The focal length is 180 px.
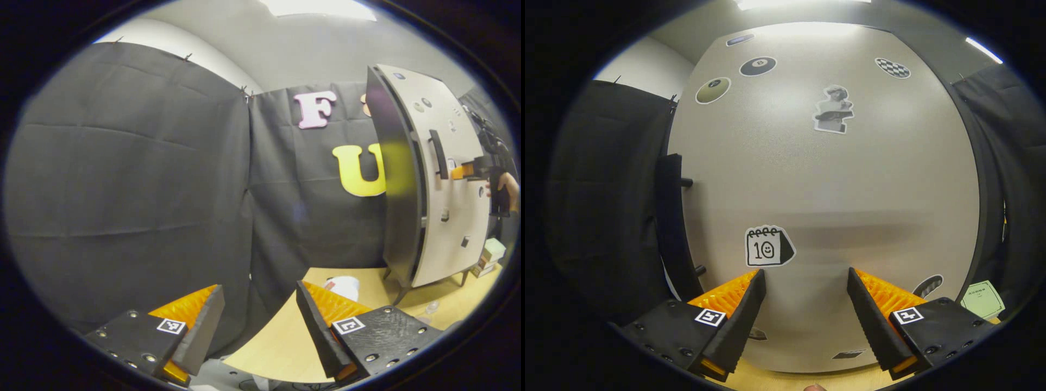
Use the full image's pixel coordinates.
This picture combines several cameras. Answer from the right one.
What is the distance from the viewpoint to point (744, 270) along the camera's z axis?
14.1 cm

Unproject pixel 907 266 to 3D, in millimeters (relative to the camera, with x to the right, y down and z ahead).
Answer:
(119, 81, 126)

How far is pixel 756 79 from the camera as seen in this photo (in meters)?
0.143

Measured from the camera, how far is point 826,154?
0.134 m

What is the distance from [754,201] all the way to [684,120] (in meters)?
0.133

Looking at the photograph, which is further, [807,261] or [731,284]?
[807,261]

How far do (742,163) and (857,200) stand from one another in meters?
0.102

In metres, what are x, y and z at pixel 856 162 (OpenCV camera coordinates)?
(0.059, -0.032, 0.132)

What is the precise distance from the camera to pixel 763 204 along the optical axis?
0.138m

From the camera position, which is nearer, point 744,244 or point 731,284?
point 731,284

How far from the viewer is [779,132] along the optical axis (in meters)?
0.137

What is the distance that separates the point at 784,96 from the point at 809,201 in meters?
0.113

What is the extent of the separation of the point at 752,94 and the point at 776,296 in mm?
222

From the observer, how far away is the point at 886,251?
0.129 metres

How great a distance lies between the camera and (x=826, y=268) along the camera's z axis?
0.134 metres

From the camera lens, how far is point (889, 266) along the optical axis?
128 mm
